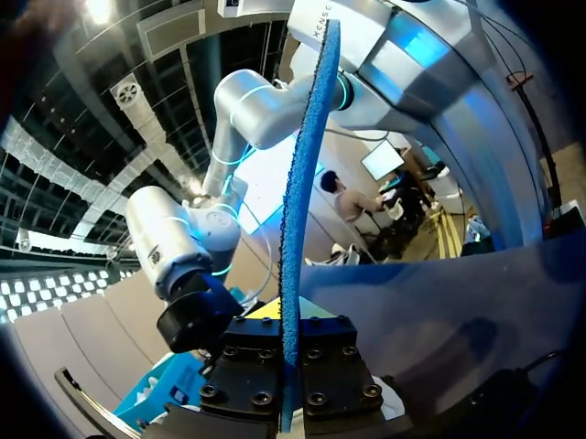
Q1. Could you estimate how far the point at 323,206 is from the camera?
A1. Around 208.4 centimetres

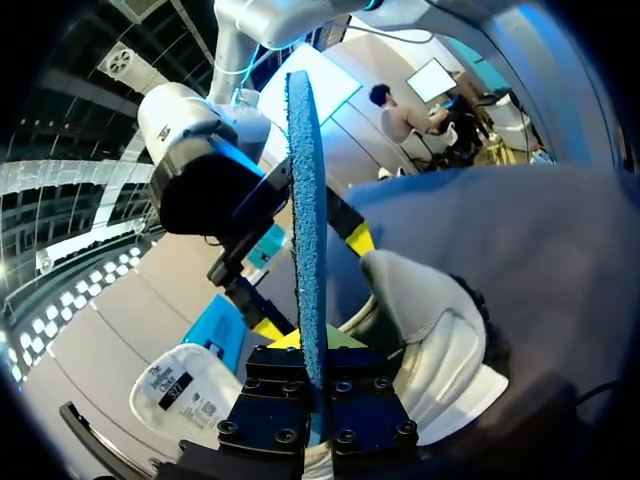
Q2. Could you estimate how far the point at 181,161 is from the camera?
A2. Around 9.6 centimetres

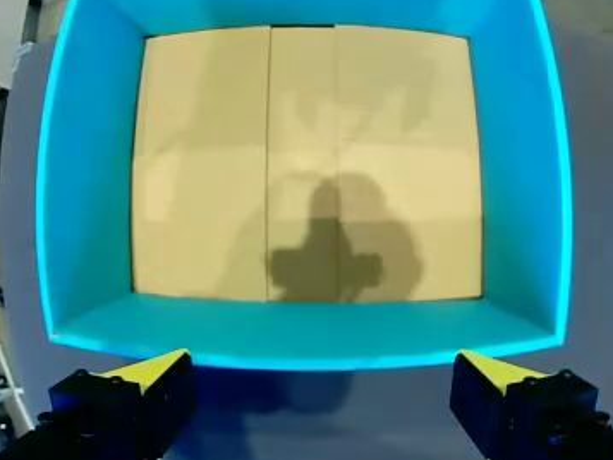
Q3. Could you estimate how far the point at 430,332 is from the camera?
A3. Around 24.2 centimetres

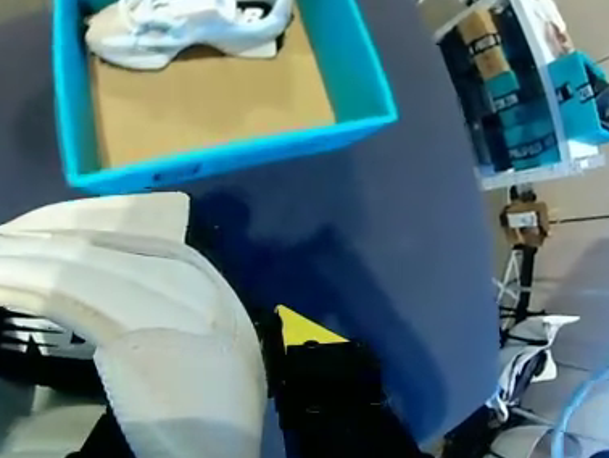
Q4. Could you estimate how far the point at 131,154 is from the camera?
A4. Around 39.6 centimetres

